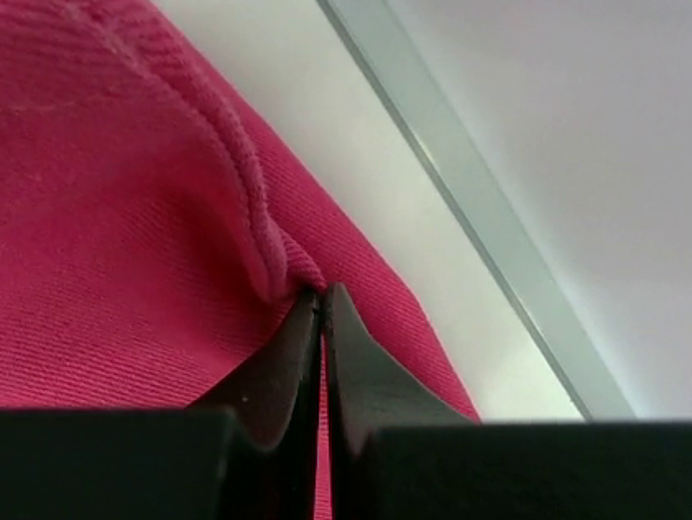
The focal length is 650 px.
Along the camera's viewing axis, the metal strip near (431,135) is 252 millimetres out.
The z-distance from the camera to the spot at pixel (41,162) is 154 millimetres.
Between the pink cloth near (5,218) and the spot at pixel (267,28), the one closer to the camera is the pink cloth near (5,218).
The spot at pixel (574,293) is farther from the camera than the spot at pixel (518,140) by 44 millimetres.
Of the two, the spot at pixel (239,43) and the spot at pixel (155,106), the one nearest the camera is the spot at pixel (155,106).
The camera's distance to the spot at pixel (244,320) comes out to 182 millimetres.
